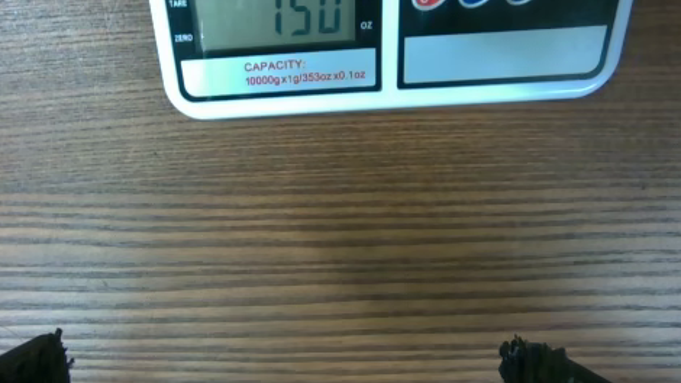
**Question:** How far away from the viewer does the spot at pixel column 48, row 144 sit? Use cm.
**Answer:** The z-distance from the camera to the spot at pixel column 48, row 144 is 17.4 cm.

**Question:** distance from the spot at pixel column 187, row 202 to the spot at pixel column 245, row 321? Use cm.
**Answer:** The vector from the spot at pixel column 187, row 202 to the spot at pixel column 245, row 321 has a length of 5.9 cm.

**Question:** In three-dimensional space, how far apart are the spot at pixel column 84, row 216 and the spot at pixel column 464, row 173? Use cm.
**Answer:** Taking depth into account, the spot at pixel column 84, row 216 and the spot at pixel column 464, row 173 are 15.4 cm apart.

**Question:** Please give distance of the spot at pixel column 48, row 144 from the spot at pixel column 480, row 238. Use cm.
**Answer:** The real-world distance between the spot at pixel column 48, row 144 and the spot at pixel column 480, row 238 is approximately 17.7 cm.

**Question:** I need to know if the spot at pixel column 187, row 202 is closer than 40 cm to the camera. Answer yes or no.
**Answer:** yes

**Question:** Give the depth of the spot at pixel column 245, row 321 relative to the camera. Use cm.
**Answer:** Looking through the camera, the spot at pixel column 245, row 321 is about 20.3 cm away.

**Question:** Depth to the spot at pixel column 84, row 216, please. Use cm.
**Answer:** Seen from the camera, the spot at pixel column 84, row 216 lies at a depth of 18.4 cm.

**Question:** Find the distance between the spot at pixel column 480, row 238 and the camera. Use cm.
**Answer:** The spot at pixel column 480, row 238 sits 19.8 cm from the camera.

